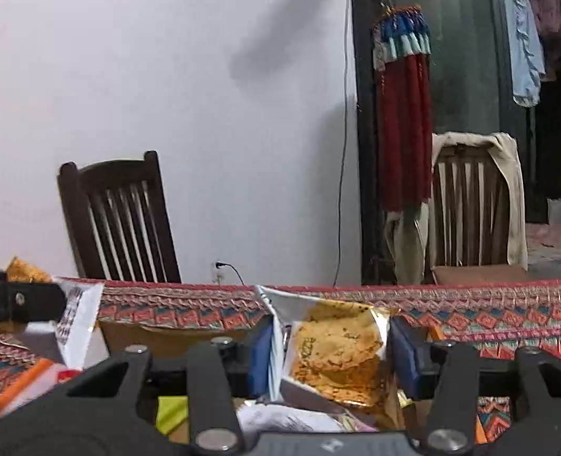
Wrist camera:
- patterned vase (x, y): no patterned vase in this image
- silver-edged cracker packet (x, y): (332, 352)
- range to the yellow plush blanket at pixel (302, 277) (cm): not in the image
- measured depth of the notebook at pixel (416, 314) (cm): notebook not found
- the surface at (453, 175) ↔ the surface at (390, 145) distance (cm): 29.1
